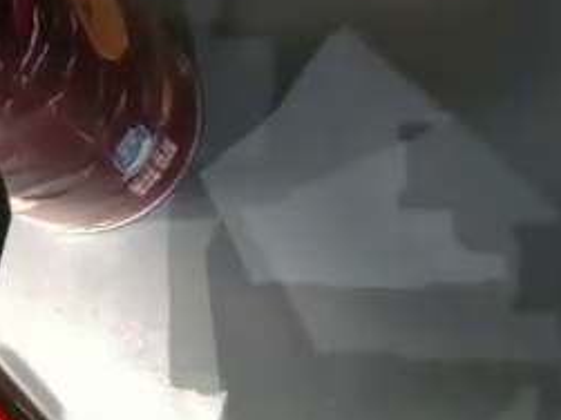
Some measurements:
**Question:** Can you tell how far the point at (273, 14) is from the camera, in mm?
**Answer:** 233

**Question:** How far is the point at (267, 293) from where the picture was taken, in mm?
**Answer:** 215

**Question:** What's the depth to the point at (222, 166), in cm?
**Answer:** 22.3

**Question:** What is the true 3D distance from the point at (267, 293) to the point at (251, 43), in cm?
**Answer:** 7.9

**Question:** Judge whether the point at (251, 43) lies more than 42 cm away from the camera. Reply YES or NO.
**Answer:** NO

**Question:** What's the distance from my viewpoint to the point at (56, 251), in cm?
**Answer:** 21.6

